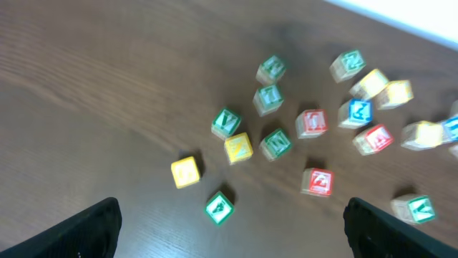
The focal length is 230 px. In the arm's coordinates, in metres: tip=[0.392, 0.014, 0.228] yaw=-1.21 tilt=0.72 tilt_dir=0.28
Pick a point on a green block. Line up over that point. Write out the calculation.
Green block: at (220, 207)
Where the gripper would land: (217, 197)
Offset right in the image ≈ 0.004 m
Offset up in the image ≈ -0.011 m
Image right, in the arm's axes = (cos(yaw), sin(yaw)) = (cos(-1.21), sin(-1.21)) = (0.353, -0.936)
Image up, in the arm's axes = (-sin(yaw), cos(yaw)) = (0.936, 0.353)
Move = offset right * image right + offset up * image up = 0.004 * (0.353, -0.936) + (-0.011) * (0.936, 0.353) = (-0.009, -0.008) m
Goal = tip + move = (0.392, 0.014) + (-0.009, -0.008) = (0.383, 0.006) m
Distance to move = sqrt((-0.009)^2 + (-0.008)^2) = 0.012 m
Lined up to begin with (within 0.02 m)? 0.012 < 0.02, so yes
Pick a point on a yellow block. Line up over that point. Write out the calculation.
Yellow block: at (237, 145)
Where the gripper would land: (217, 197)
Offset right in the image ≈ 0.026 m
Offset up in the image ≈ 0.066 m
Image right, in the arm's axes = (cos(yaw), sin(yaw)) = (cos(-1.21), sin(-1.21)) = (0.353, -0.936)
Image up, in the arm's axes = (-sin(yaw), cos(yaw)) = (0.936, 0.353)
Move = offset right * image right + offset up * image up = 0.026 * (0.353, -0.936) + 0.066 * (0.936, 0.353) = (0.071, -0.001) m
Goal = tip + move = (0.392, 0.014) + (0.071, -0.001) = (0.463, 0.013) m
Distance to move = sqrt(0.071^2 + (-0.001)^2) = 0.071 m
Lined up to begin with (within 0.02 m)? 0.071 >= 0.02, so no
